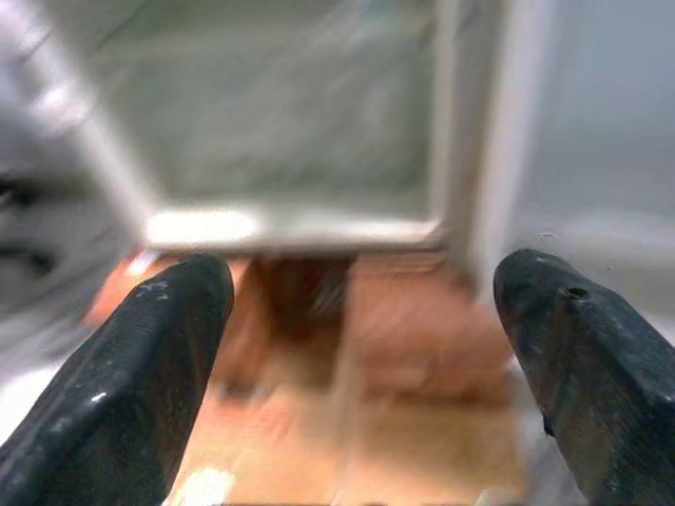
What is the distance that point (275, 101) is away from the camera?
528 millimetres

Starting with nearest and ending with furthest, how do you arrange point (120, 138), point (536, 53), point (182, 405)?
point (182, 405), point (536, 53), point (120, 138)

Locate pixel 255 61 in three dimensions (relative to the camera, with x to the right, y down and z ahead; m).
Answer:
(-0.097, -0.224, 0.493)

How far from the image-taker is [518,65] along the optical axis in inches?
10.40

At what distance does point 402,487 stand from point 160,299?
1.976 feet

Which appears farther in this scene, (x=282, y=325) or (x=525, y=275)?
(x=282, y=325)

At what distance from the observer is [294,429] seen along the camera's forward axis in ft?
2.12

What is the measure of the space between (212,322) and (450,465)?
59.9cm

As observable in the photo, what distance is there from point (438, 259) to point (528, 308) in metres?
0.48

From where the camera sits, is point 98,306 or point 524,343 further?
point 98,306

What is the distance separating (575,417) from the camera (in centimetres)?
7.1

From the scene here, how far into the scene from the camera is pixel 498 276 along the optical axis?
0.322ft

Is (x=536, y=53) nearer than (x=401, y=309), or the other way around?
(x=536, y=53)

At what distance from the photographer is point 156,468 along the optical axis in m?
0.07

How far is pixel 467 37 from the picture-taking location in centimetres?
33.2

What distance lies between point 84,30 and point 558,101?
1.614ft

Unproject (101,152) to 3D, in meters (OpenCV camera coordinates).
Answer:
(-0.282, -0.121, 0.504)

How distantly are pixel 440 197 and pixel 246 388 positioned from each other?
43.6cm

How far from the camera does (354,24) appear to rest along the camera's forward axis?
1.504ft

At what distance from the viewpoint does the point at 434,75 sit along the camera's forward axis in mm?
483

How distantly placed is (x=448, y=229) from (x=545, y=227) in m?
0.17

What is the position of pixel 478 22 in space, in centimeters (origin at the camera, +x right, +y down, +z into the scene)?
(10.6, -17.7, 32.3)

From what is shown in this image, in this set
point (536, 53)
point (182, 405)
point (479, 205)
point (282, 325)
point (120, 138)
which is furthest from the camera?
point (282, 325)
